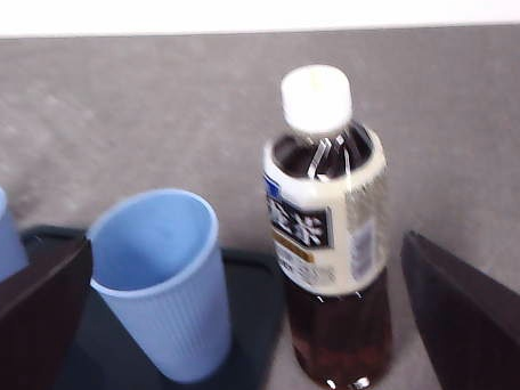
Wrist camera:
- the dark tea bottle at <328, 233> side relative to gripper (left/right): right
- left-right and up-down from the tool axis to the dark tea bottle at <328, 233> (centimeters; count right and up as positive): 3.8, -6.2
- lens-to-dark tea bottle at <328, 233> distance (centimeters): 24.2
